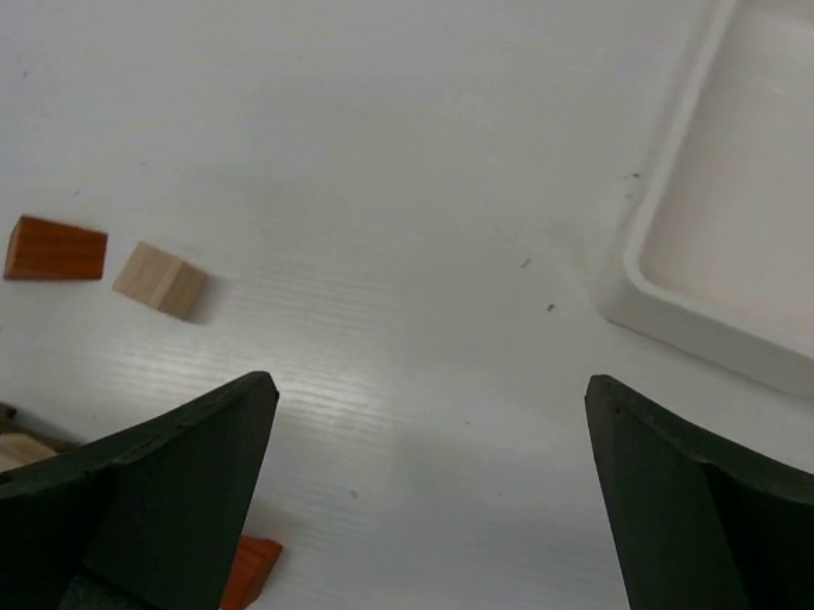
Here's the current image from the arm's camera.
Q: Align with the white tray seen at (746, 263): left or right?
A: Right
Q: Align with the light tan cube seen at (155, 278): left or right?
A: Left
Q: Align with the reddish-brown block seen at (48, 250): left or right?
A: Left
